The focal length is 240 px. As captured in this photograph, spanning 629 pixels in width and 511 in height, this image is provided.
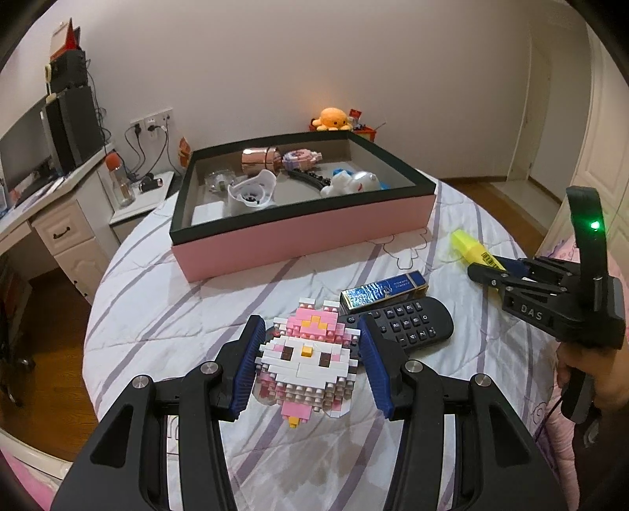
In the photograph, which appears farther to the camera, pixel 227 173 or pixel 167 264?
pixel 227 173

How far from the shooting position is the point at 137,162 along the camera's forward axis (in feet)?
3.272

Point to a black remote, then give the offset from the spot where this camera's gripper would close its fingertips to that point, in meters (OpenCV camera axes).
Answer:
(409, 322), offset (0.077, 0.014, 0.039)

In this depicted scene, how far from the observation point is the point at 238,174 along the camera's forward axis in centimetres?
37.5

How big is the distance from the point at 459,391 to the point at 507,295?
129 millimetres

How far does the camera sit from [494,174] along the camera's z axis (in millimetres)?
2140

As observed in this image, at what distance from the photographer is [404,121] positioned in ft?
4.624

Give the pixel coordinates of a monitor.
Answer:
[39,157]

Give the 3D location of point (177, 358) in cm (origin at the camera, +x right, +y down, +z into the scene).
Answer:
(-10.1, 7.7, 15.6)

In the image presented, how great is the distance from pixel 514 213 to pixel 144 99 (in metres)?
3.000

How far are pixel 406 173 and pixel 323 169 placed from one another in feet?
0.495

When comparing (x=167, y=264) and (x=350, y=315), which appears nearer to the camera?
(x=350, y=315)

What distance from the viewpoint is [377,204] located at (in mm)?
229

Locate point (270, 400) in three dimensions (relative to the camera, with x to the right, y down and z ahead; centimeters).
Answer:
(-1.6, 5.9, 8.8)

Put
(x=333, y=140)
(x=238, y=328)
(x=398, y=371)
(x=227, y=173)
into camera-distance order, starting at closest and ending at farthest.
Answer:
(x=398, y=371) < (x=238, y=328) < (x=227, y=173) < (x=333, y=140)

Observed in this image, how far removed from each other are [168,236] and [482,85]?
250.5 centimetres

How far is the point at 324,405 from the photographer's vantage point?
0.083 meters

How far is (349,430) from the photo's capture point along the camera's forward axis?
12.4 cm

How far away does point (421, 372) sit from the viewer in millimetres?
69
